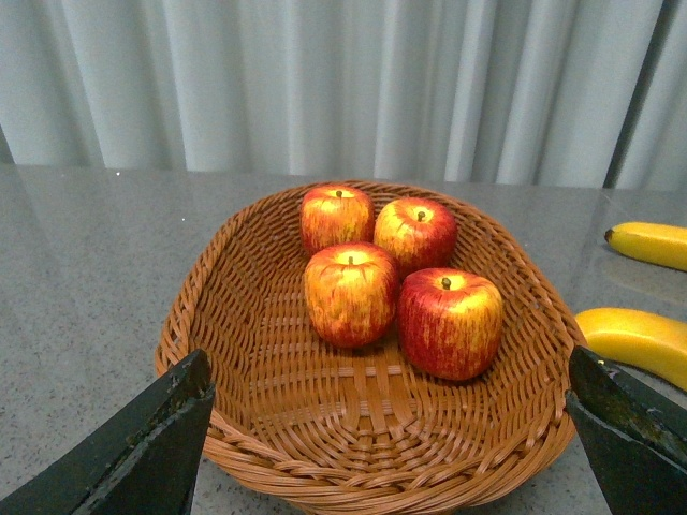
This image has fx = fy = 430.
Operator: Along the approach axis only, how far from the fingertips to the banana at (657, 244)? Roughly is fine. Write numbers in words.
Robot: Thirty centimetres.
Operator: For alignment with the apple basket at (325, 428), how should the TCP move sideways and vertically in the tool frame? Roughly is fine. Write numbers in words.
Robot: Left two centimetres; down thirteen centimetres.
Operator: do i go right to grab the banana at (657, 244)?
Robot: Yes.
Operator: how far in front of the tool tip is the apple basket, along the approach
Roughly is fine. Write numbers in words.
Robot: Nine centimetres.
